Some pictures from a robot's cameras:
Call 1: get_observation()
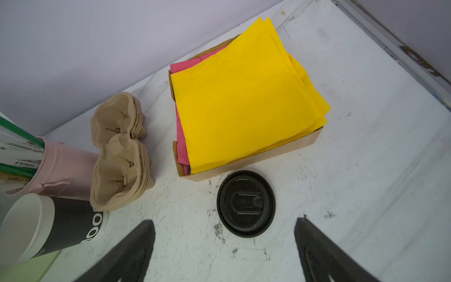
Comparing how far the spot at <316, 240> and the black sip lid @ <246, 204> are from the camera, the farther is the black sip lid @ <246, 204>.
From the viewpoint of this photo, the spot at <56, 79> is 0.394 metres away.
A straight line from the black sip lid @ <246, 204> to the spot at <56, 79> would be 0.529 metres long.
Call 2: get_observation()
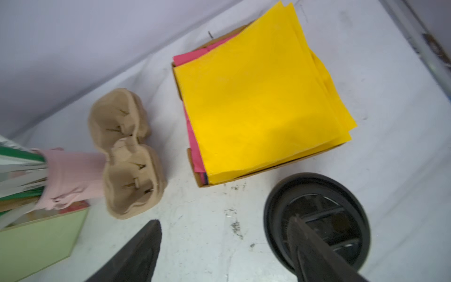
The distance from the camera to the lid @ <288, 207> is 0.143 metres.
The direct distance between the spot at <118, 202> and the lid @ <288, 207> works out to 0.277 metres.
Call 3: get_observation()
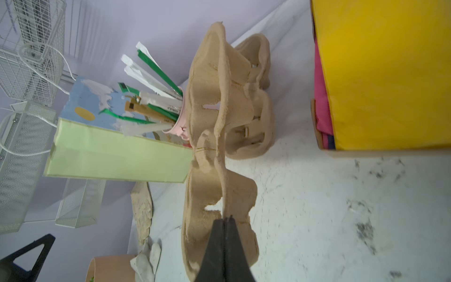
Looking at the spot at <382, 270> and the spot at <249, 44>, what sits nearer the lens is the spot at <382, 270>.
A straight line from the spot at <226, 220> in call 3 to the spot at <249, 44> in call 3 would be 0.294 metres long.
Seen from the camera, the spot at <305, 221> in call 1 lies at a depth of 0.086 metres.
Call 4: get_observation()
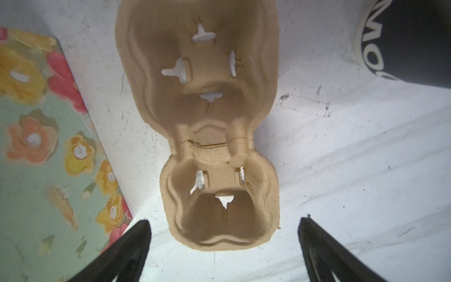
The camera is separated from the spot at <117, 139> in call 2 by 0.315 metres.
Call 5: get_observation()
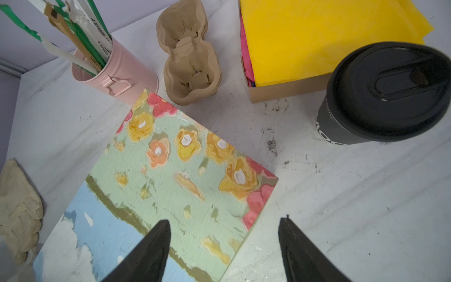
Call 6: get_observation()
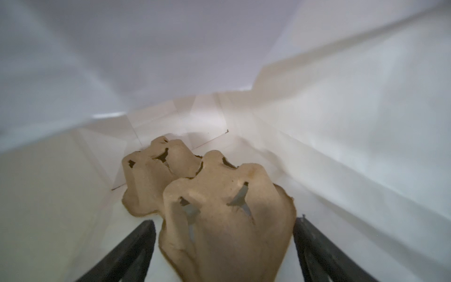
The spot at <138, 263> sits 0.081 metres from the camera.
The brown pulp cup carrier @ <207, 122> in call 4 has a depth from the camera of 0.127 metres.
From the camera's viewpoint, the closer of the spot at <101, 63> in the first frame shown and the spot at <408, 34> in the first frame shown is the spot at <408, 34> in the first frame shown.
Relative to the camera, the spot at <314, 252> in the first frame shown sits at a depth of 0.075 metres.
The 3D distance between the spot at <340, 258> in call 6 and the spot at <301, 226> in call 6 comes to 0.024 metres.
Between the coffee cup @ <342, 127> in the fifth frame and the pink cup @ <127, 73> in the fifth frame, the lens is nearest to the coffee cup.
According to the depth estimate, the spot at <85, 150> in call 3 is 0.277 metres from the camera.
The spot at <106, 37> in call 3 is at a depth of 0.459 metres.
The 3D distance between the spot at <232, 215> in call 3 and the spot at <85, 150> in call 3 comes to 0.301 metres.
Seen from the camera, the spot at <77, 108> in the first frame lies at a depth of 0.477 metres.
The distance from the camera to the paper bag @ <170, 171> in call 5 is 0.186 metres.
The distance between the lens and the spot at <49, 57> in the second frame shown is 0.324 metres.
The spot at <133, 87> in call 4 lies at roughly 0.116 metres from the camera.
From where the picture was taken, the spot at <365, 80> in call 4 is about 0.144 metres away.
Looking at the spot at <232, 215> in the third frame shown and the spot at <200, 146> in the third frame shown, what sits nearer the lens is the spot at <232, 215> in the third frame shown.
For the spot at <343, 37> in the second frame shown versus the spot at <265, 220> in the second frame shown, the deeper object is the spot at <343, 37> in the second frame shown.
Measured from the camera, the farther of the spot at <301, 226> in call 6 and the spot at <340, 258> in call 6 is the spot at <301, 226> in call 6.
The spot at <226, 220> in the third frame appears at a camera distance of 0.089 metres.
